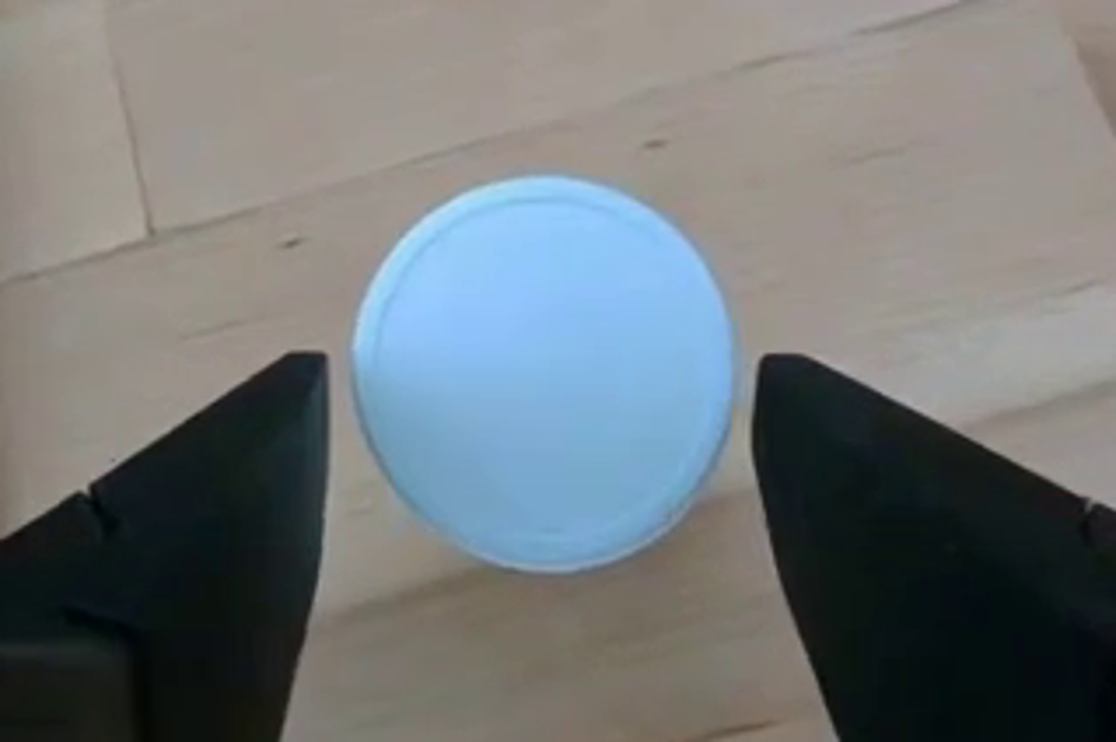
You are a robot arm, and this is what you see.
How far should the jaws open to grab the upright pill bottle?
3.5 centimeters
